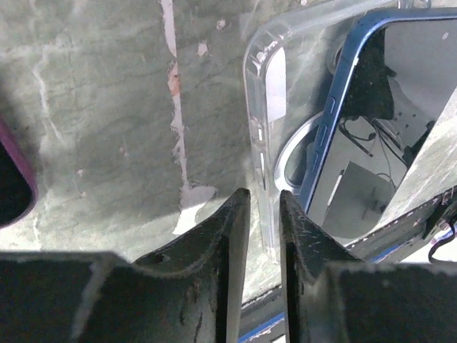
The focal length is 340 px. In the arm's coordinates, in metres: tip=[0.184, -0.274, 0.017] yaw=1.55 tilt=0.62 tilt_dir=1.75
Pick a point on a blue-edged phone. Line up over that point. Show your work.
Blue-edged phone: at (410, 46)
Spot straight below the gripper: (257, 187)
Offset right in the picture: about 0.057 m
Offset up in the picture: about 0.059 m
Picture right, in the arm's axes = (cos(yaw), sin(yaw)) = (cos(1.55), sin(1.55)) = (0.021, 1.000)
Picture up, in the arm's axes = (-sin(yaw), cos(yaw)) = (-1.000, 0.021)
Move = offset right * picture right + offset up * picture up = 0.057 * (0.021, 1.000) + 0.059 * (-1.000, 0.021) = (-0.058, 0.058) m
Goal = tip + move = (0.184, -0.274) + (-0.058, 0.058) = (0.126, -0.216) m
Distance to move = sqrt((-0.058)^2 + 0.058^2) = 0.082 m
Lined up before the move (within 0.02 m)? 0.082 >= 0.02, so no
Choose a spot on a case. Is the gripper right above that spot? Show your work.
Case: at (291, 55)
Spot straight below the gripper: (257, 187)
Offset right in the picture: about 0.017 m
Offset up in the picture: about 0.058 m
Picture right, in the arm's axes = (cos(yaw), sin(yaw)) = (cos(1.55), sin(1.55)) = (0.021, 1.000)
Picture up, in the arm's axes = (-sin(yaw), cos(yaw)) = (-1.000, 0.021)
Move = offset right * picture right + offset up * picture up = 0.017 * (0.021, 1.000) + 0.058 * (-1.000, 0.021) = (-0.058, 0.018) m
Goal = tip + move = (0.184, -0.274) + (-0.058, 0.018) = (0.126, -0.256) m
Distance to move = sqrt((-0.058)^2 + 0.018^2) = 0.061 m
Lined up (within 0.02 m)? 0.061 >= 0.02, so no
